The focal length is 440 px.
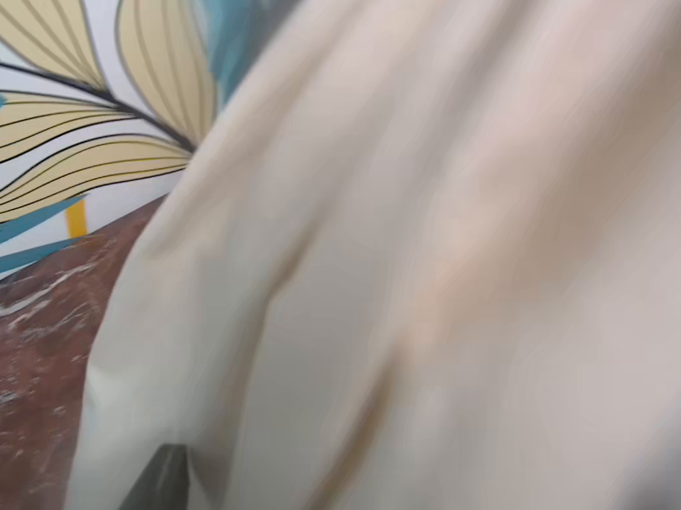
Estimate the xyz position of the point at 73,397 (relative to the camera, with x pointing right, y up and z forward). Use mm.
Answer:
(-191, -95, 295)

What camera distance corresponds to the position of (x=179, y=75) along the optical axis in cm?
39.4

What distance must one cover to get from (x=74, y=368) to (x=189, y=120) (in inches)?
9.61

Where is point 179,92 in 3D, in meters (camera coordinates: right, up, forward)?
(-0.160, 0.151, 0.403)

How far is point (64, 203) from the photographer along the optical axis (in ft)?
1.261

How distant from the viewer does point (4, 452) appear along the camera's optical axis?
0.894 feet

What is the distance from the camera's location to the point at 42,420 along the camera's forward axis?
28.5cm

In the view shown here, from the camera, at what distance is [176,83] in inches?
15.63

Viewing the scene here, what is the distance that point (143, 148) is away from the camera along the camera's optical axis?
40.8cm

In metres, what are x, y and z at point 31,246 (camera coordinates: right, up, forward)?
(-0.302, 0.007, 0.385)

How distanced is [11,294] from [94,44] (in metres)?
0.226

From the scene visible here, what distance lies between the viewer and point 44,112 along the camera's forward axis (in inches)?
13.21

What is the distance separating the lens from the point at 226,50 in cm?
41.3

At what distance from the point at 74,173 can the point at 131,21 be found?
143mm

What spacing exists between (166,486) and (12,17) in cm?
37.7

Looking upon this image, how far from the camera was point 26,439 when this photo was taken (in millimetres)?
278
